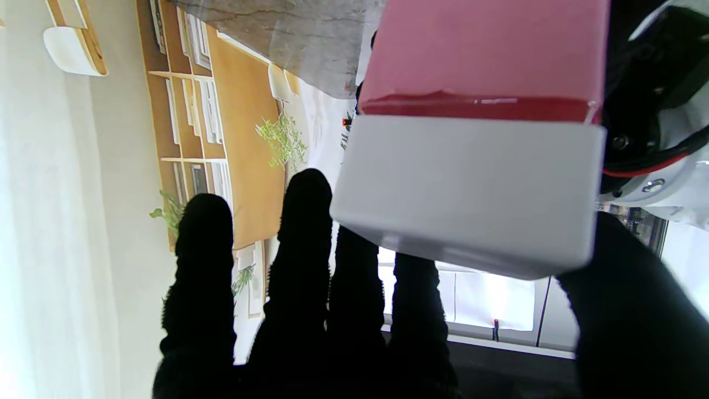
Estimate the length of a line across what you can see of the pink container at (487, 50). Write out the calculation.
True span: about 5.7 cm
Opposite edges: (371, 55), (603, 61)
Span in the image = sqrt((603 - 371)^2 + (61 - 55)^2) = 232 px
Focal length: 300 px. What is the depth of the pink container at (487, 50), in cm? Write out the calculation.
Depth = focal length * true span / span in the image = 300 * 5.7 / 232 = 7.4 cm
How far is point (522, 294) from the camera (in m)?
1.655
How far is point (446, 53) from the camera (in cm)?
8.1
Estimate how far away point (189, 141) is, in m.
0.411
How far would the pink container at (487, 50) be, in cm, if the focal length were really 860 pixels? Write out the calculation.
Depth = focal length * true span / span in the image = 860 * 5.7 / 232 = 21.1 cm
